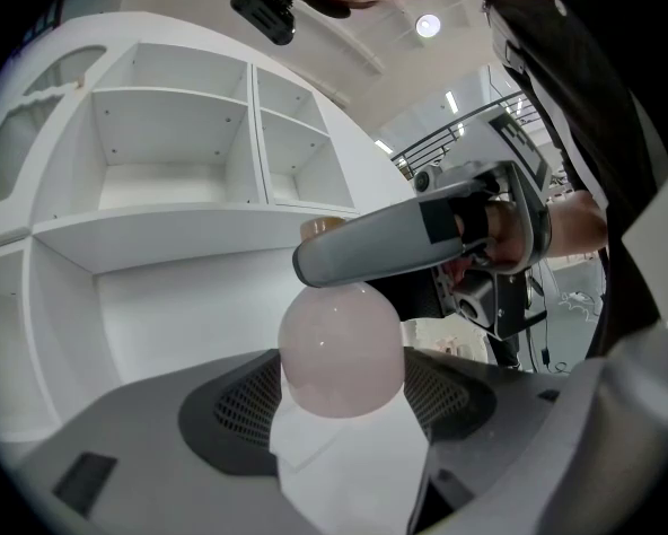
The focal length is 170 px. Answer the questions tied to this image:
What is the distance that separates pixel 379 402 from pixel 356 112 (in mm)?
4913

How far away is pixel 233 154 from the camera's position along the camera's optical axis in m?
0.399

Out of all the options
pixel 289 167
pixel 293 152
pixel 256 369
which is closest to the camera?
pixel 256 369

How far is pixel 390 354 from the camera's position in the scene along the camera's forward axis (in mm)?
76

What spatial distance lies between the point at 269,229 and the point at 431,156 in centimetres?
472.1

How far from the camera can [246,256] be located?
499mm

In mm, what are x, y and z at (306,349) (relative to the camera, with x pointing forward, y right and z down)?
(74, -13, 38)

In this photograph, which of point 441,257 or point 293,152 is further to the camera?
point 293,152

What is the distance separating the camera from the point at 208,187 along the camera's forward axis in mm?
439

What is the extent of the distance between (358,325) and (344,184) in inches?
20.32

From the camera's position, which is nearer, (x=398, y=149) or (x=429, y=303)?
(x=429, y=303)

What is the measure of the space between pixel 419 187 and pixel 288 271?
1.701 feet

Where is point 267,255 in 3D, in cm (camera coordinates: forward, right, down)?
(54.7, -21.9, -3.9)

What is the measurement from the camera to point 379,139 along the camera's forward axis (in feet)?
13.156

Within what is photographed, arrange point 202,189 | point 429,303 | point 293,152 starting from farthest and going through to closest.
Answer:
1. point 293,152
2. point 202,189
3. point 429,303

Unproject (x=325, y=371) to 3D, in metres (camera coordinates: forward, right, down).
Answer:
(0.070, -0.004, 0.047)

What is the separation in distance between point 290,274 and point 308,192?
1.072 feet

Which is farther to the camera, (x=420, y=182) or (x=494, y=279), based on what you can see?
(x=420, y=182)

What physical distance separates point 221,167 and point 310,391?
2.219 ft

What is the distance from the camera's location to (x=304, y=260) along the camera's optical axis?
82 millimetres

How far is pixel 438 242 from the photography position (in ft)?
0.210

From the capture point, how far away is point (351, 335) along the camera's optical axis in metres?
0.072

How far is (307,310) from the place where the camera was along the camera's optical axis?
8.1 centimetres
